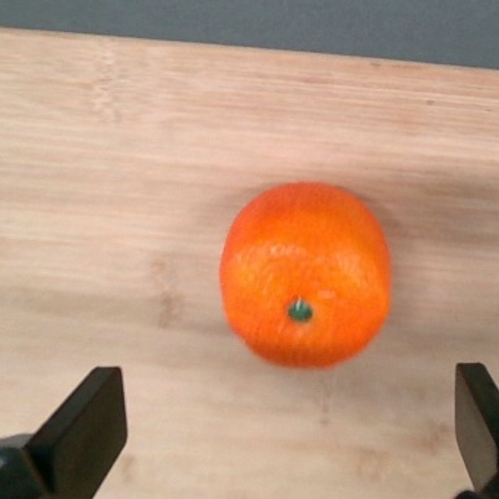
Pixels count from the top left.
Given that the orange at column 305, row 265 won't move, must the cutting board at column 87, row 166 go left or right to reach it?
right
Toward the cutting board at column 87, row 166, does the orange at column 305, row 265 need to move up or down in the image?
up
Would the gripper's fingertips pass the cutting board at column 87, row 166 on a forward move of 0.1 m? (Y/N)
Y
